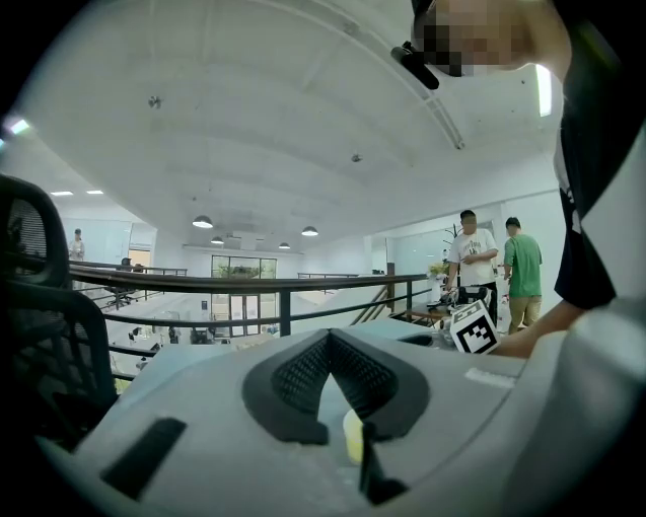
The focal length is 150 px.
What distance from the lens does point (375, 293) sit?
11.212 feet

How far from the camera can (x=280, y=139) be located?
8.431ft

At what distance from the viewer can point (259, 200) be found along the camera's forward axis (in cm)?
477.8

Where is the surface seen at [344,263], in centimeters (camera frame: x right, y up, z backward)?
(74.8, -16.1, -531.2)

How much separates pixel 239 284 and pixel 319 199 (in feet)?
15.978

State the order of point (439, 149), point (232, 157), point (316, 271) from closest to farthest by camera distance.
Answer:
point (439, 149)
point (232, 157)
point (316, 271)

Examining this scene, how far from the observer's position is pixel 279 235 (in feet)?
20.931

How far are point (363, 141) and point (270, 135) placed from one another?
6.160 feet

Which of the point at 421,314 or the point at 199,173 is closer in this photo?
the point at 421,314

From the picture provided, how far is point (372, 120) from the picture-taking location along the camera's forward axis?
80.56 inches

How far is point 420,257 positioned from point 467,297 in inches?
147.95

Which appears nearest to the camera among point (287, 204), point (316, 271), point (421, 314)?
point (421, 314)

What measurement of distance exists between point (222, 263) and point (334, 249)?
460.5 centimetres

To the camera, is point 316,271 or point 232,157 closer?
point 232,157

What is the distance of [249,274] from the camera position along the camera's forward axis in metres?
5.940

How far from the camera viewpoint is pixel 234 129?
7.032 ft

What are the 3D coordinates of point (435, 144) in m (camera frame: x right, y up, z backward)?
(2.342, 2.386, -2.270)

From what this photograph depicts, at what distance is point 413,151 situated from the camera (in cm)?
265.6

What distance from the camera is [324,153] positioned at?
9.911 feet

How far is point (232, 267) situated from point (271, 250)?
5.736 ft

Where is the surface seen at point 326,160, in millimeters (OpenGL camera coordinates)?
(62, 2321, -3241)

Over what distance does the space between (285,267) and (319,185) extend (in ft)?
11.741

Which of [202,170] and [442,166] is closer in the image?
[442,166]
